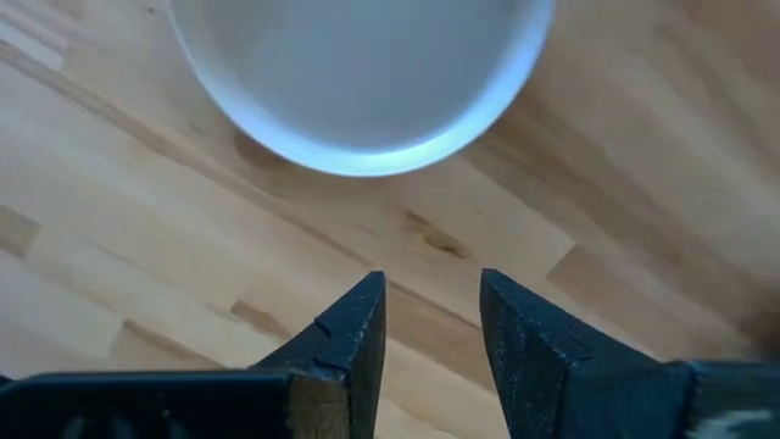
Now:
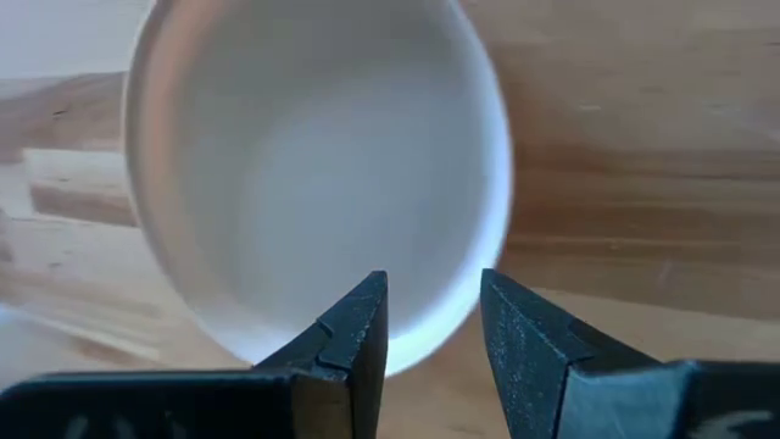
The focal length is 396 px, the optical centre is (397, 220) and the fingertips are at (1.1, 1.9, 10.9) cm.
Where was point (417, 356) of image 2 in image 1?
[373, 173]
